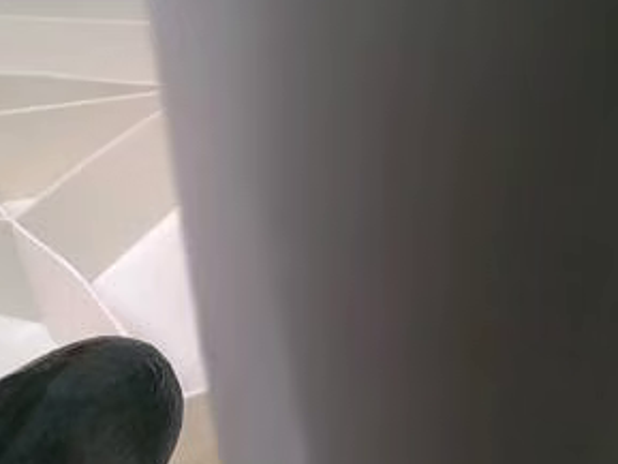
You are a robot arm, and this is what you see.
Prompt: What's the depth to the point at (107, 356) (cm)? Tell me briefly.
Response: Maybe 8.9 centimeters.

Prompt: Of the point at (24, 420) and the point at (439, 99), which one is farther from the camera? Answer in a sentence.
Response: The point at (24, 420) is further.

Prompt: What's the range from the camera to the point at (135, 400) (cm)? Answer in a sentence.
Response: The depth is 8.4 centimeters.

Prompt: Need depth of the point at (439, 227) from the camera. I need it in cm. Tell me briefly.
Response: 4.9 centimeters or so.

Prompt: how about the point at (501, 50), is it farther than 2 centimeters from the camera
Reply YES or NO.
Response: YES

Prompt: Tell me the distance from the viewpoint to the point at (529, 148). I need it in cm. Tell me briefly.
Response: Depth: 4.4 centimeters.

